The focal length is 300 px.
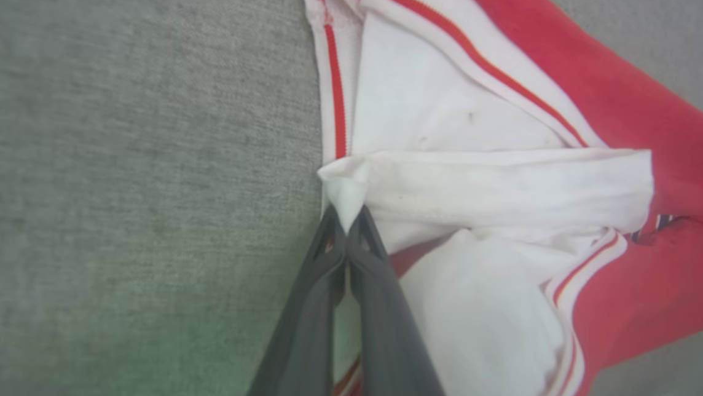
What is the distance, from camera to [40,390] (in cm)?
7.5

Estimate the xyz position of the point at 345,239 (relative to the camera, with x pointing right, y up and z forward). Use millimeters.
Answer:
(-2, -11, 85)

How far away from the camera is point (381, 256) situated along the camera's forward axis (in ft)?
0.26

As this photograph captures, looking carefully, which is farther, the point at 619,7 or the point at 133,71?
the point at 619,7

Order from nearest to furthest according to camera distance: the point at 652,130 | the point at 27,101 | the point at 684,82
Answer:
the point at 27,101
the point at 652,130
the point at 684,82

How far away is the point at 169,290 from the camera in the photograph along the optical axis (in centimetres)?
8.6

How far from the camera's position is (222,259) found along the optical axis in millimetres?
91

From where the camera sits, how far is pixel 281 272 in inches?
3.80

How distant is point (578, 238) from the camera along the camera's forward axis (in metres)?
0.13

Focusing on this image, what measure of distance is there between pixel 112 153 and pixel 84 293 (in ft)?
0.12

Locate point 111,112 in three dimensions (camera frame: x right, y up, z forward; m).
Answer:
(-0.064, 0.023, 0.080)

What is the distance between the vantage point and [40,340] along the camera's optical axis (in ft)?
0.25

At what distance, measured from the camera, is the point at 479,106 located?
0.391 ft

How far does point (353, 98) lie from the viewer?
101 millimetres

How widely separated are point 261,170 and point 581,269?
14.1cm

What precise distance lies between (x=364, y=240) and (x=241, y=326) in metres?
0.05

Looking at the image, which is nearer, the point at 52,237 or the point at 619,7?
the point at 52,237

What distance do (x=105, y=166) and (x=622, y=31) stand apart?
24.0 centimetres

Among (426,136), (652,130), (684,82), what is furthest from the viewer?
(684,82)

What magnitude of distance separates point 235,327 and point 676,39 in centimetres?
29.4

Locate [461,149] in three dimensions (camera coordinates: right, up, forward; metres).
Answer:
(0.043, 0.019, 0.116)

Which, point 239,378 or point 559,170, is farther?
point 559,170

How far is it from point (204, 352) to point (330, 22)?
4.31 inches
